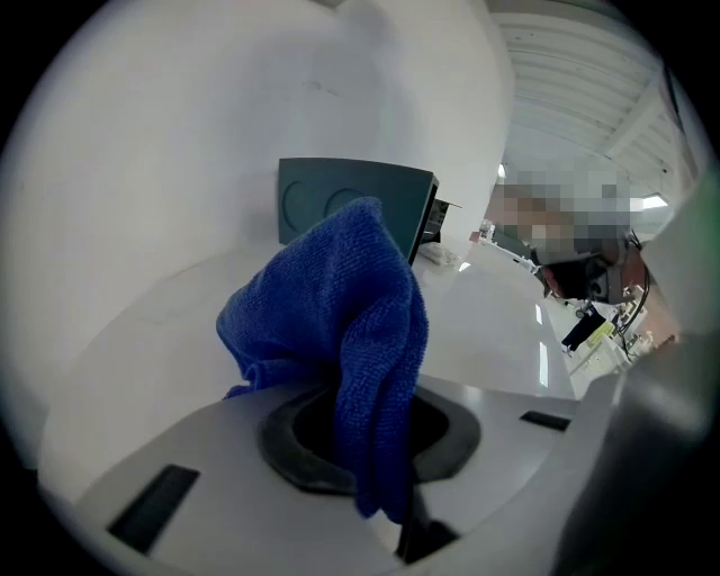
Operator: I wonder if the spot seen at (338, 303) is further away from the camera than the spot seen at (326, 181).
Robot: no
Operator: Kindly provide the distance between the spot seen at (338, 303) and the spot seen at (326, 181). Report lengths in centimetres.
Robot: 19
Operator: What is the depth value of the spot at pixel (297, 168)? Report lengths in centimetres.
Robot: 21
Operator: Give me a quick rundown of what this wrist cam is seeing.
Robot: A blue terry cloth is bunched up at the gripper in the middle of the view, with a dark green panel-like object behind it. The surroundings are mostly smooth white surfaces. Off to the right there's a cluttered room with a pixelated patch, cables and ceiling lights.
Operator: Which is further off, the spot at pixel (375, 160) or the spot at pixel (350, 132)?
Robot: spot at pixel (375, 160)
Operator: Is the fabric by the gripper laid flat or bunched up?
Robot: bunched up
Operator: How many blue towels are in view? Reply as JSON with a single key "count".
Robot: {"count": 1}
